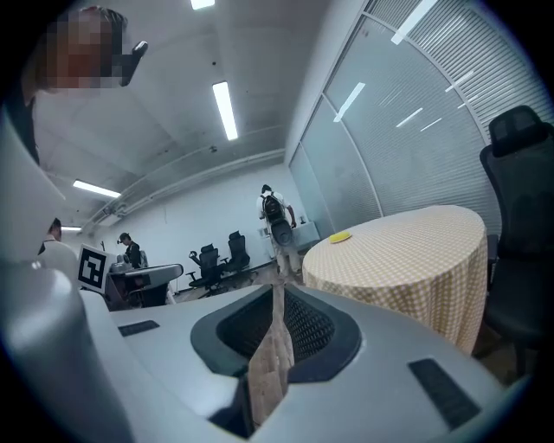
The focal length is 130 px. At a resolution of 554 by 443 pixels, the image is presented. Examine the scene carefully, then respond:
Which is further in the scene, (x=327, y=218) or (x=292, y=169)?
(x=292, y=169)

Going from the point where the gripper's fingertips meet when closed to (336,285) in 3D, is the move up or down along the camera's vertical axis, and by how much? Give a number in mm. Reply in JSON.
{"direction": "down", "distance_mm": 162}

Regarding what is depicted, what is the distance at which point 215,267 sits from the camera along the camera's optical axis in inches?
96.21

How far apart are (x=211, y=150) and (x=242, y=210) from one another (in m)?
1.627

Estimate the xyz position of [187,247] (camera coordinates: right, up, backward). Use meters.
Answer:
(-2.439, -0.719, -3.097)

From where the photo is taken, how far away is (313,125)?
1733mm

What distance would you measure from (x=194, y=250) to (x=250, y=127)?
3.564 meters

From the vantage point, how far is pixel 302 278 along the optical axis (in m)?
2.035

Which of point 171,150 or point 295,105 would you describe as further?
point 171,150

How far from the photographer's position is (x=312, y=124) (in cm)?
174.6

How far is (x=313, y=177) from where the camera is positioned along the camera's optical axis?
2362mm

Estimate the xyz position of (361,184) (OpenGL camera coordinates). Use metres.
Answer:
(0.969, 0.425, -1.342)

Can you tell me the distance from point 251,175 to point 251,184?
28.7 cm

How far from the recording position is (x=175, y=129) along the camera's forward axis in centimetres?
217.3

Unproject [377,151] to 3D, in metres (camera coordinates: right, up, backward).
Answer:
(0.950, 0.661, -0.980)

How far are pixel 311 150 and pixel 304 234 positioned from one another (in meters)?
1.782

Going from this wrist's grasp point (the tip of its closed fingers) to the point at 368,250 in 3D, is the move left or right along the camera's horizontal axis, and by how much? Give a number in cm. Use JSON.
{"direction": "right", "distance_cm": 41.7}

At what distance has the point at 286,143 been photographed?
290.5 cm

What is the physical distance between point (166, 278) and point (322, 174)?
7.416 feet

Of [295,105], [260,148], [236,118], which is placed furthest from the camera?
[260,148]

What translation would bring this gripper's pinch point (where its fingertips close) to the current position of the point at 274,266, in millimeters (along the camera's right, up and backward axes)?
(-64, -1043, -2934)

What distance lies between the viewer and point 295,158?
281.8cm

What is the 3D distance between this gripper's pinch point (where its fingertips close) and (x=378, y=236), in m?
0.755

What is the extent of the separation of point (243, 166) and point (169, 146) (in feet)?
6.823

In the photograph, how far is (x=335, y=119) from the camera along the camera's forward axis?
50.71 inches

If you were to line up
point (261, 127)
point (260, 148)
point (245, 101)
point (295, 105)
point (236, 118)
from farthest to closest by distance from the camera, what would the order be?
point (260, 148)
point (261, 127)
point (236, 118)
point (245, 101)
point (295, 105)
